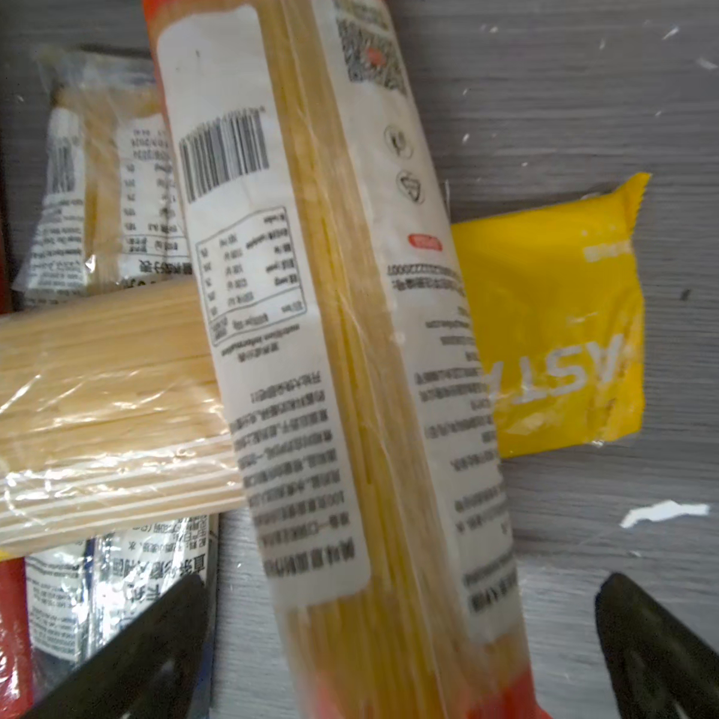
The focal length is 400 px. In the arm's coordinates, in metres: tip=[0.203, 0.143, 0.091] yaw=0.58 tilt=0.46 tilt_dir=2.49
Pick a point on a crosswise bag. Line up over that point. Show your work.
Crosswise bag: pixel (62, 405)
Going straight down, the gripper lands at: (402, 592)
Offset right in the image ≈ -0.119 m
Offset up in the image ≈ 0.037 m
Image right, in the arm's axes = (cos(yaw), sin(yaw)) = (cos(0.58), sin(0.58)) = (0.836, 0.548)
Image up, in the arm's axes = (-sin(yaw), cos(yaw)) = (-0.548, 0.836)
Move = offset right * image right + offset up * image up = -0.119 * (0.836, 0.548) + 0.037 * (-0.548, 0.836) = (-0.120, -0.034) m
Goal = tip + move = (0.203, 0.143) + (-0.120, -0.034) = (0.083, 0.109) m
Length of the move = sqrt((-0.120)^2 + (-0.034)^2) = 0.125 m
Already lined up (within 0.02 m)? 0.125 >= 0.02, so no
